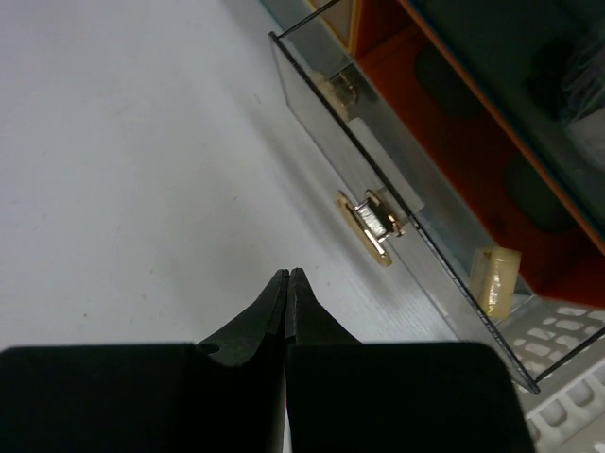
Pick the farther one: point [500, 144] or point [39, 37].
a. point [39, 37] b. point [500, 144]
a
From this vantage point, how far off is point [459, 54]?
a. 12.5cm b. 6.1cm
a
Depth to point [331, 302], please.
a. 70.7cm b. 112.7cm c. 44.4cm d. 27.8cm
d
depth check: point [268, 168] vs point [582, 166], which is farther
a. point [268, 168] b. point [582, 166]
a
